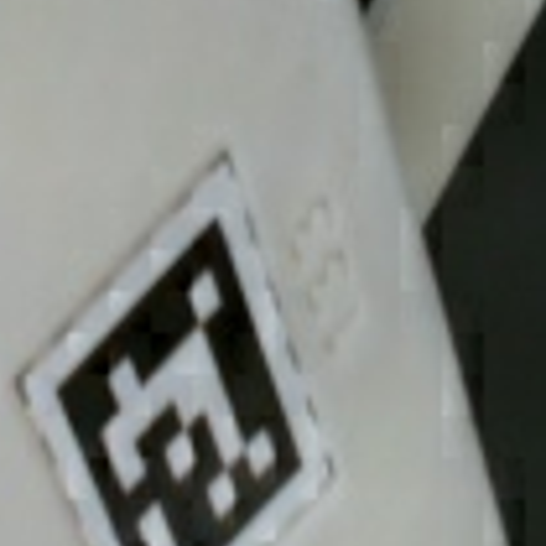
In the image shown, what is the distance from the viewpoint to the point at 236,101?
0.271ft

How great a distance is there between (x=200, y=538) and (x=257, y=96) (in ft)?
0.093

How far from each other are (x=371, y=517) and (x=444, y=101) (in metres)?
0.046

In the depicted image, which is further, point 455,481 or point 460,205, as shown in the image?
point 460,205

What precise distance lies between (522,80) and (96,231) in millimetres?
215

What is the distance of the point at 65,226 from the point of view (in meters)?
0.080

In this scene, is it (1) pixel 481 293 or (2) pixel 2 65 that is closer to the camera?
(2) pixel 2 65

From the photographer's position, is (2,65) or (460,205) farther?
(460,205)

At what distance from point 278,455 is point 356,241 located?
1.6cm

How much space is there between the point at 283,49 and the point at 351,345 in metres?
0.020

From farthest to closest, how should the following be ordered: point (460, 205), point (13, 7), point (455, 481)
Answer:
point (460, 205), point (455, 481), point (13, 7)

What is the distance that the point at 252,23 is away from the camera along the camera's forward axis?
0.081 meters

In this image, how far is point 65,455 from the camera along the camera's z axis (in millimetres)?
85

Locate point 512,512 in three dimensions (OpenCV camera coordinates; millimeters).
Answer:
(85, 48, 293)

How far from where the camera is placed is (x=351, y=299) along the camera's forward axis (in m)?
0.090

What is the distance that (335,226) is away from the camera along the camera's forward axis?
8.8 cm

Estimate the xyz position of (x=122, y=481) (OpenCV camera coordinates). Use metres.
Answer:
(-0.016, 0.013, 0.087)

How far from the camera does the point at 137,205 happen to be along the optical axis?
82 mm

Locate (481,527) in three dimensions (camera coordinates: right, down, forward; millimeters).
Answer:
(25, 17, 99)

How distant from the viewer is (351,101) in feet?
0.280

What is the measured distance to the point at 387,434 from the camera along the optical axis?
9.4 cm

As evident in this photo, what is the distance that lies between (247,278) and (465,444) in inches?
1.16

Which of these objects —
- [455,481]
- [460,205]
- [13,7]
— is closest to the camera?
[13,7]
